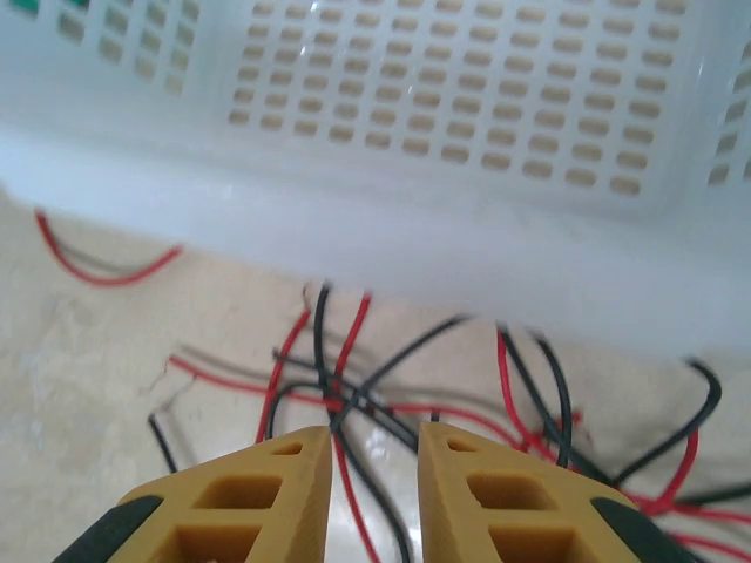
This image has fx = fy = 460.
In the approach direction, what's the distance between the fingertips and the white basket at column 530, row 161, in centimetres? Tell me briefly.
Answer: The white basket: 11.3 centimetres.
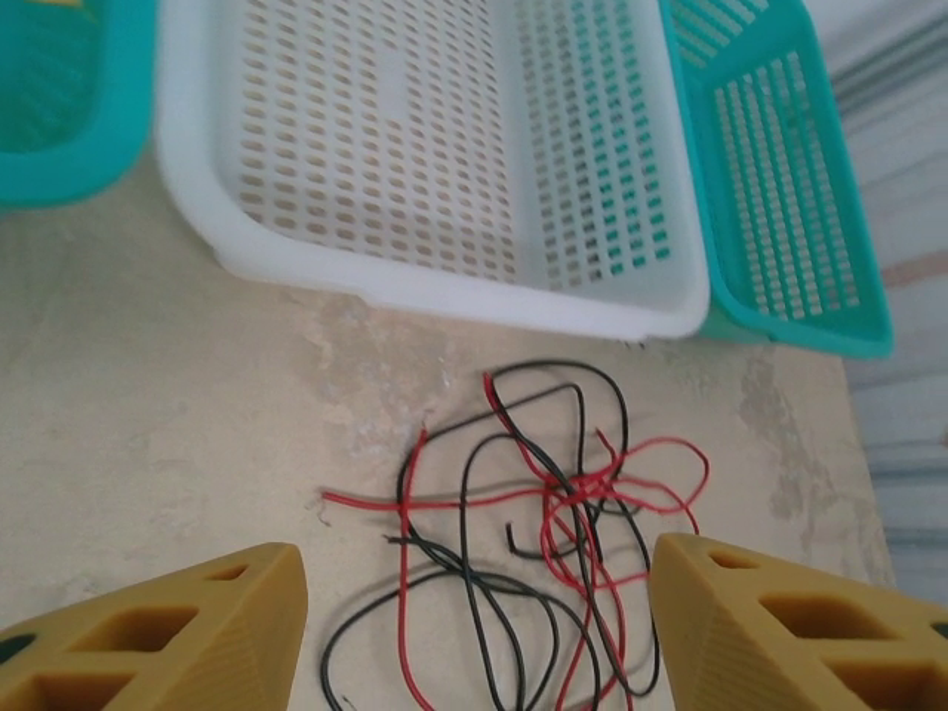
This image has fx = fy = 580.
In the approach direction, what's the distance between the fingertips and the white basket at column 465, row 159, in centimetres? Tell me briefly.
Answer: The white basket: 31.2 centimetres.
